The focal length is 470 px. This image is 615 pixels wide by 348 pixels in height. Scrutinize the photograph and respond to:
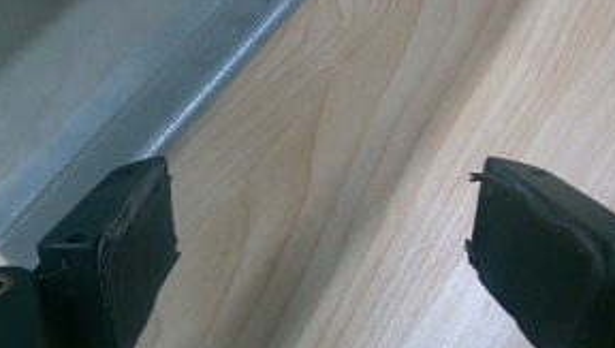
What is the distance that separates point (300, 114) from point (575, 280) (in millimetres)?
138

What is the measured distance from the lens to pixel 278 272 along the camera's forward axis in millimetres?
173

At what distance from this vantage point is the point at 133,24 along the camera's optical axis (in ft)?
0.68

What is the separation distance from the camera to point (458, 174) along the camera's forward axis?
7.59 inches

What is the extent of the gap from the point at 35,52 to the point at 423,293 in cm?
19.1

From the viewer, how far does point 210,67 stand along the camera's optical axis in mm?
202

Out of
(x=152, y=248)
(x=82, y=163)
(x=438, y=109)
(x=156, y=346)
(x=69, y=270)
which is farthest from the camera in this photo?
(x=438, y=109)

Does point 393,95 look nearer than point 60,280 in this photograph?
No

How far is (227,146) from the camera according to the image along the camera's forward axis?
19.0cm

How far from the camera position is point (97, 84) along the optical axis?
19.6 centimetres

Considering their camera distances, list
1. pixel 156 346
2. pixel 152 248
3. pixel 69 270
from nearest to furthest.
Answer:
pixel 69 270 → pixel 152 248 → pixel 156 346

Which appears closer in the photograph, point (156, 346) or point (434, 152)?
point (156, 346)

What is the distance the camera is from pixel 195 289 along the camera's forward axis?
16.9 centimetres

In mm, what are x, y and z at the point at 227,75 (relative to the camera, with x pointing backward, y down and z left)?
(-201, -42, 35)

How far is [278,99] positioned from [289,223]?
0.179 feet

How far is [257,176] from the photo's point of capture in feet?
0.61

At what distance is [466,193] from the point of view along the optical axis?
190 mm

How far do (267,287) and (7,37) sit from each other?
0.517 feet

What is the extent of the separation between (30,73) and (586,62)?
0.807 feet

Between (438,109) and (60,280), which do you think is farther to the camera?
(438,109)

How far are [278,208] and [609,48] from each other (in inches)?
6.77

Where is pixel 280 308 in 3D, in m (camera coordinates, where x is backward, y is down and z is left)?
(-0.168, 0.050, 0.010)

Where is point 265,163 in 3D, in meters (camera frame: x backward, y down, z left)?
(-0.189, -0.004, 0.017)
